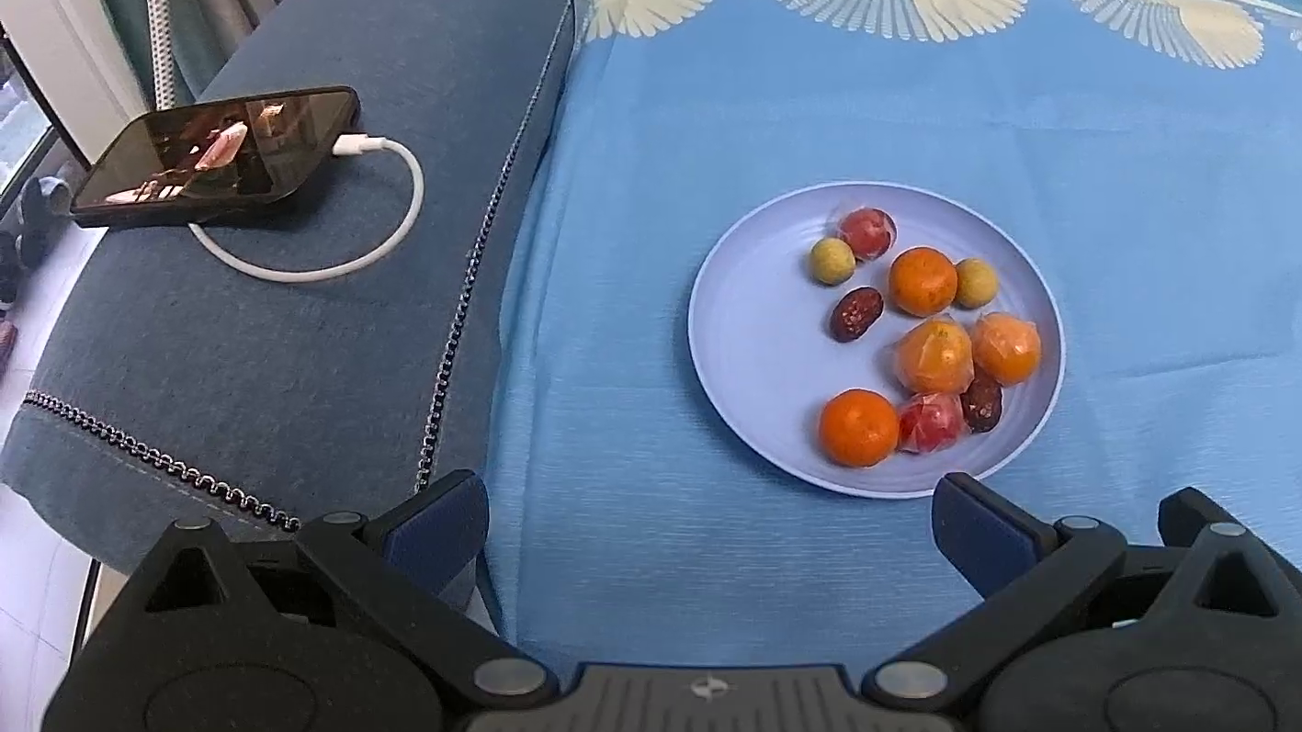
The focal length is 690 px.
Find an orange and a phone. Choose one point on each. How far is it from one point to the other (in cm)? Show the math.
Orange: at (860, 422), depth ≈ 30.3 cm
Phone: at (211, 161), depth ≈ 23.8 cm
Gap in the image plane ≈ 31.2 cm
Depth gap = 30.3 - 23.8 = 6.5 cm
Distance = √(gap in the image plane² + depth gap²) = √(31.2² + 6.5²) = 31.9 cm
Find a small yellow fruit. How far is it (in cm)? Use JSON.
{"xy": [829, 260], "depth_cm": 37.2}
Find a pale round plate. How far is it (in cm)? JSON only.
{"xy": [768, 359], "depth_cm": 35.5}
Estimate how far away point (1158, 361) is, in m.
0.337
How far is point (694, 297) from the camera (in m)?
0.355
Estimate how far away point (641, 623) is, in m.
0.281
